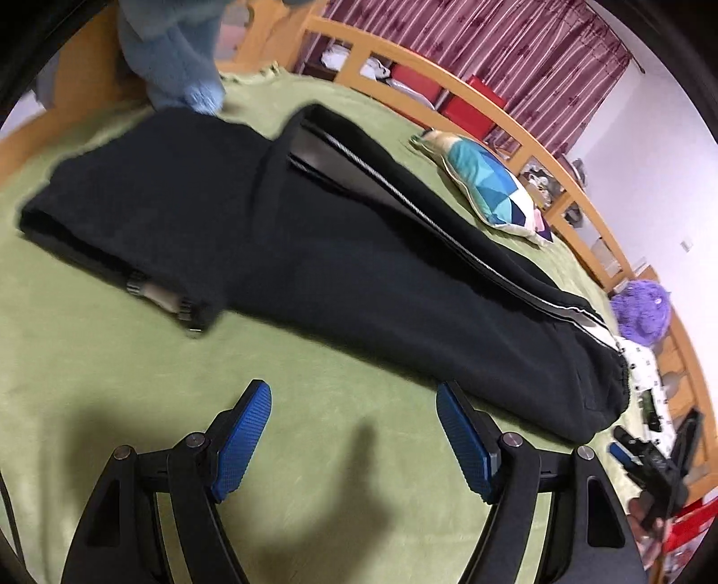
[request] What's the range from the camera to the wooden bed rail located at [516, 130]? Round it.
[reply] 66 cm
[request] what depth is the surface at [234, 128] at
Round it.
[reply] 24 cm
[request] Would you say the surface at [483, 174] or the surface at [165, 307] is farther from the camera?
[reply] the surface at [483, 174]
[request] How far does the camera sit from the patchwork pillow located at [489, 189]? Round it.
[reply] 45 cm
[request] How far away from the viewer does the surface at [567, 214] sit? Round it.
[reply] 164 cm
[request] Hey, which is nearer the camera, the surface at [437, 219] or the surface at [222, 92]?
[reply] the surface at [437, 219]
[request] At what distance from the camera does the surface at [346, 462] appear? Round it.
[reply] 13 cm
